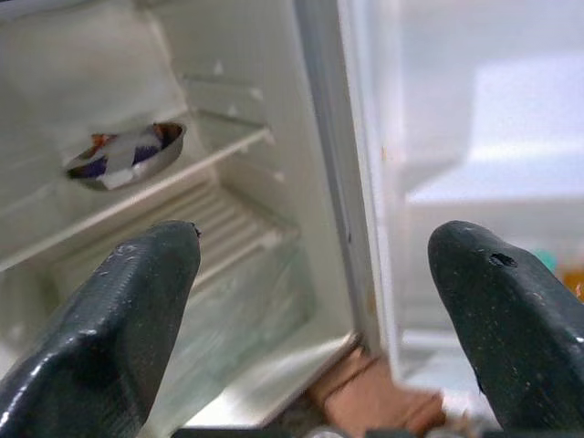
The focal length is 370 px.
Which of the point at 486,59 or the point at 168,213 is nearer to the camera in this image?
the point at 486,59

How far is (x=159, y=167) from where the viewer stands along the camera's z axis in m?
0.486

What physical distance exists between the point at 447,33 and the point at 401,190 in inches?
6.04

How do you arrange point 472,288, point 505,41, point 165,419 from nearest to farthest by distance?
point 472,288 < point 505,41 < point 165,419

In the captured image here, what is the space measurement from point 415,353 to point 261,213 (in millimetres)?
330

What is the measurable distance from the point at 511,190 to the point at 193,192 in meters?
0.573

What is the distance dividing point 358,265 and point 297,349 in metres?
0.254

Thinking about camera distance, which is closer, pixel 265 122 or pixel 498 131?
pixel 498 131

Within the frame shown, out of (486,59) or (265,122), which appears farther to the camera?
(265,122)

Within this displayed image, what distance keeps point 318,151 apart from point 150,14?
1.235 feet

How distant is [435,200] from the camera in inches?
14.91

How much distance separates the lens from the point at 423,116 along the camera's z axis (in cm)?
39.1

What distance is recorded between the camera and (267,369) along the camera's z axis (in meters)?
0.684

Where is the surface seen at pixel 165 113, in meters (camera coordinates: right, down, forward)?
(-0.242, -0.199, 0.701)

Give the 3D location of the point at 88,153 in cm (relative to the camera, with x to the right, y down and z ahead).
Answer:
(-28.4, -9.1, 51.3)

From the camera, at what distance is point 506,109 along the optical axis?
1.220 ft

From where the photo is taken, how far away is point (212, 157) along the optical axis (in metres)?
0.511

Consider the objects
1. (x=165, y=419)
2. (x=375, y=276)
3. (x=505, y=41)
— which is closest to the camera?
(x=505, y=41)

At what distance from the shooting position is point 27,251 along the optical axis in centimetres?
39.7

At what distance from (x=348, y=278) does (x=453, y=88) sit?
329 mm

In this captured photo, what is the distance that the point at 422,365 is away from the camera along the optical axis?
1.819 ft

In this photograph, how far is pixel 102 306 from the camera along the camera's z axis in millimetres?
62

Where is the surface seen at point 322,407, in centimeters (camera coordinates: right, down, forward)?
(5.3, 34.9, 69.2)
